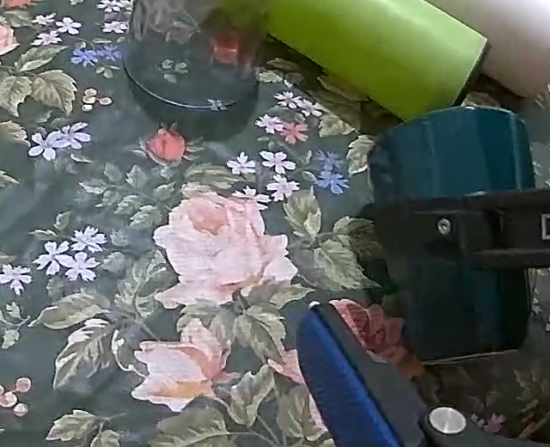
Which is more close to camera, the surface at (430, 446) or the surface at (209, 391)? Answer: That's the surface at (430, 446).
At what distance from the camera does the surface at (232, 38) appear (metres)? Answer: That's 0.232 m.
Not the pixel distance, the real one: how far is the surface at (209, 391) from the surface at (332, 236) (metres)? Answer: Close to 0.089 m.
